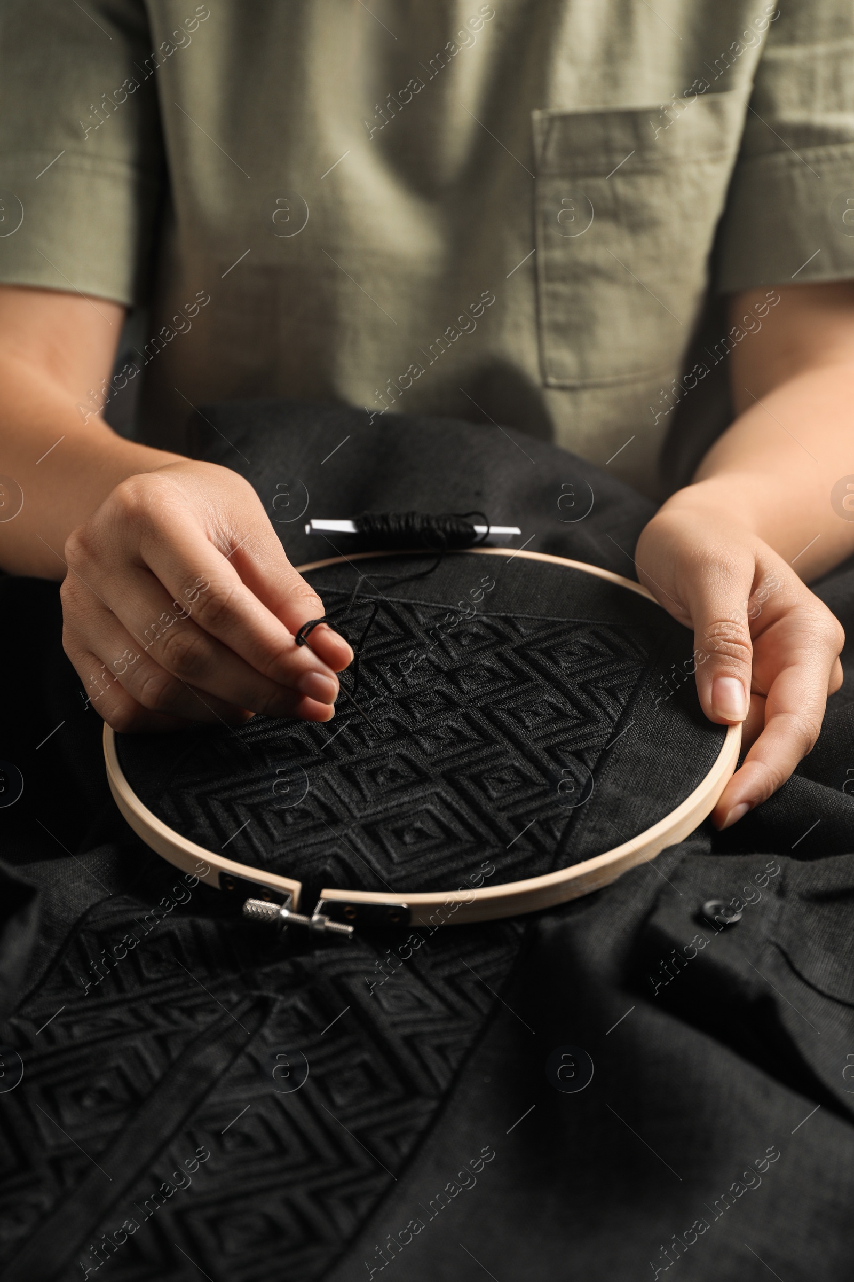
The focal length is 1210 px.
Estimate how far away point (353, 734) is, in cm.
39.6
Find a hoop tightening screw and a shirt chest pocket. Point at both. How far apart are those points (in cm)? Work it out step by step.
Hoop tightening screw: pixel (292, 918), depth ≈ 35.0 cm
Shirt chest pocket: pixel (627, 232), depth ≈ 55.6 cm
Offset in the image plane ≈ 29.9 cm
Depth offset = 55.6 - 35.0 = 20.6 cm
Distance = sqrt(offset in the image plane^2 + depth offset^2) = sqrt(29.9^2 + 20.6^2) = 36.3 cm
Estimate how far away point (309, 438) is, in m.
0.51
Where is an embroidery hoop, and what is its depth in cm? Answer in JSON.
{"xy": [427, 901], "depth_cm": 34.9}
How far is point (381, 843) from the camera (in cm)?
36.6
